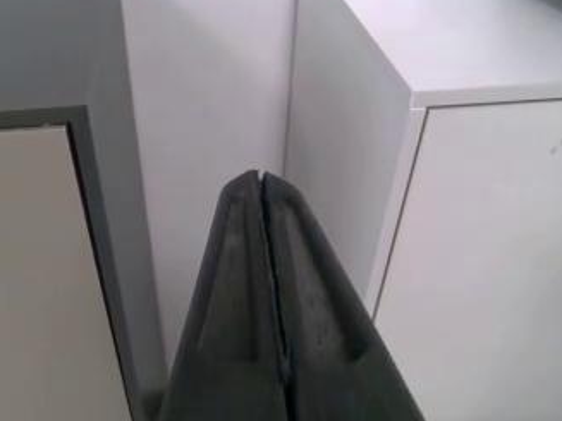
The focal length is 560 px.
nearer the camera? the spot at x=64, y=365 or the spot at x=525, y=115 Answer: spot at x=525, y=115
Which sits in front relative to the camera, the spot at x=389, y=157 or the spot at x=129, y=356? Answer: spot at x=389, y=157
Has the spot at x=437, y=57 got more than 20 cm of space between it and the camera? Answer: Yes.
From the camera, how far is the spot at x=344, y=122 in centimeters? Just the number. Answer: 40.3
In the actual world, the spot at x=129, y=356 is how far from the spot at x=514, y=100 in centimeters? Just the number. Answer: 29.2
Let me know the depth of the spot at x=514, y=100. Measure in centimeters. Just the number. Answer: 30.0
